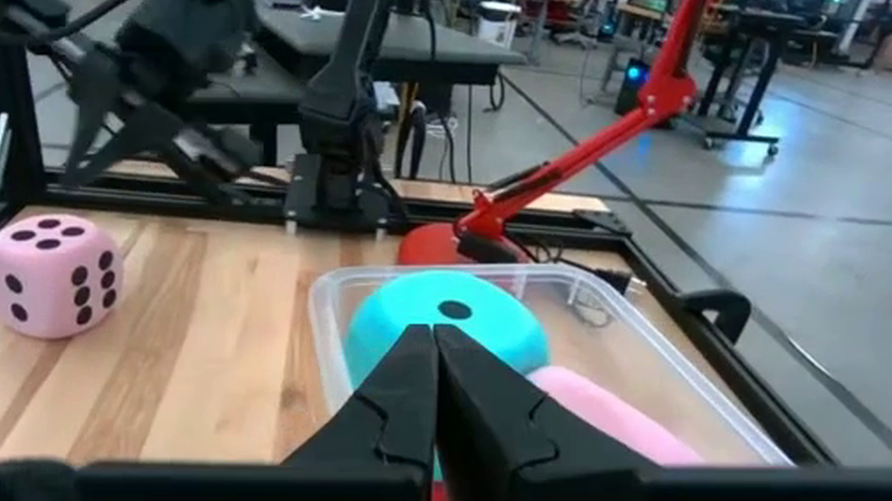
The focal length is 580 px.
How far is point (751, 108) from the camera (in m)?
4.104
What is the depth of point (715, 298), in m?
0.601
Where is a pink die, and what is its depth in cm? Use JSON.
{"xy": [52, 257], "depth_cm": 43.9}
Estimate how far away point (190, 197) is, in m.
0.695
